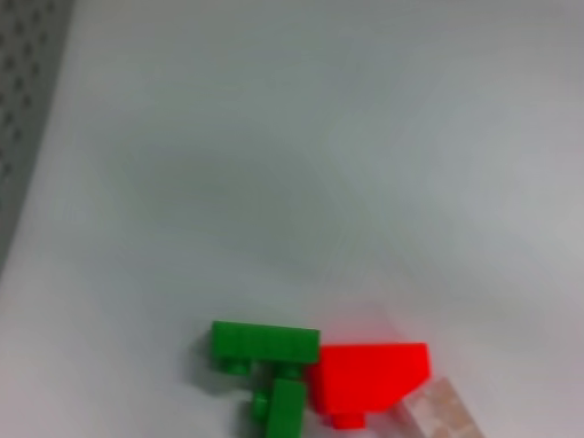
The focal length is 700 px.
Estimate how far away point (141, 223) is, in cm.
22.4
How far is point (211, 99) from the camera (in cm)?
23.9
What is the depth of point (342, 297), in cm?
22.2
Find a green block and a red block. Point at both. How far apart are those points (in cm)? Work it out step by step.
Green block: pixel (242, 344), depth ≈ 20.0 cm
Red block: pixel (356, 380), depth ≈ 20.0 cm
Offset across the image ≈ 3.4 cm
Depth offset = 20.0 − 20.0 = 0.0 cm
Distance = √(offset across the image² + depth offset²) = √(3.4² + 0.0²) = 3.4 cm
